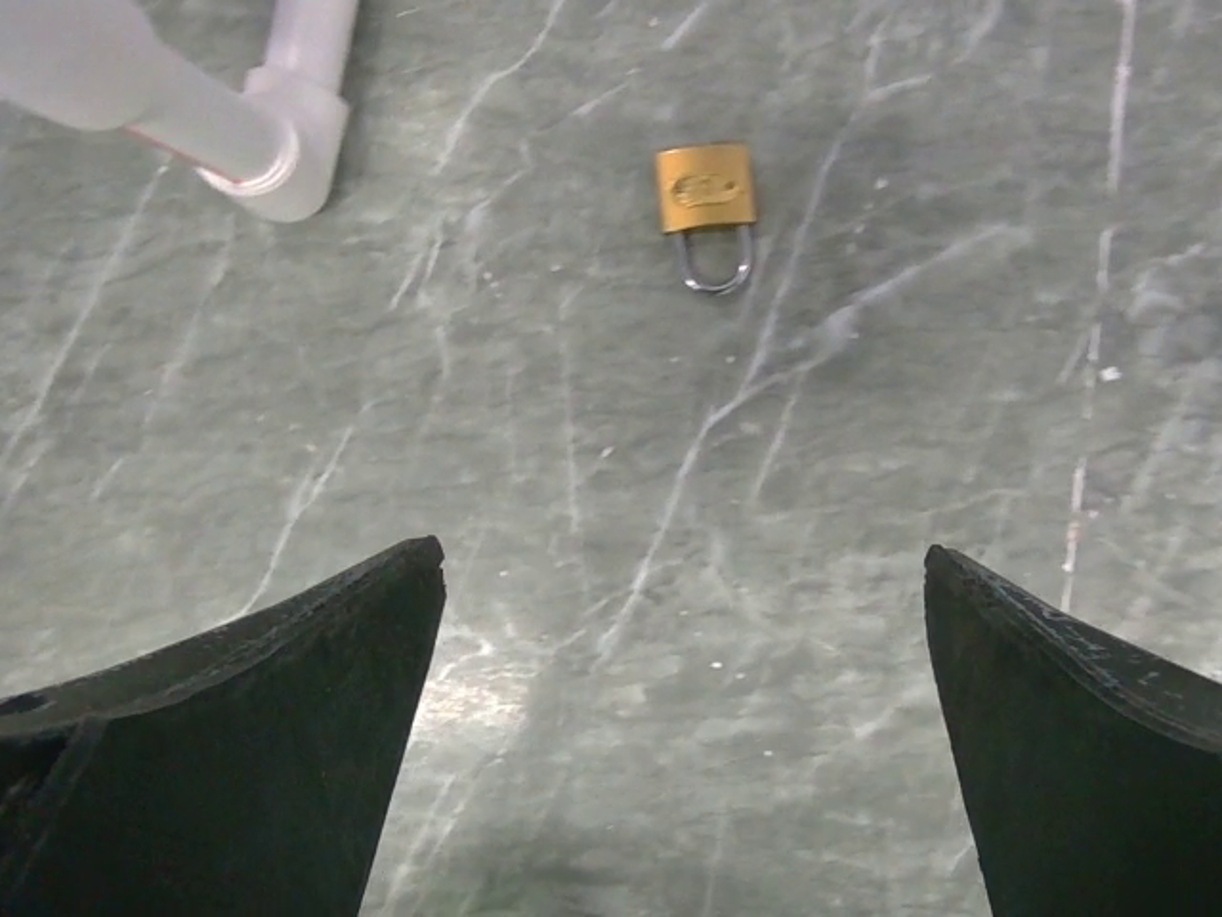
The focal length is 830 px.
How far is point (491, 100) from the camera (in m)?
0.321
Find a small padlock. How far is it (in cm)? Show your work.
Location: (703, 172)
Edges: (700, 145), (717, 293)
Span in the image = √((717 - 700)² + (293 - 145)²) = 149 px
Physical span ≈ 5.7 cm
Depth = focal length × physical span / span in the image = 830 × 5.7 / 149 = 31.8 cm
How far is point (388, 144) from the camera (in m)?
0.318
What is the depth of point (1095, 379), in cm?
35.2
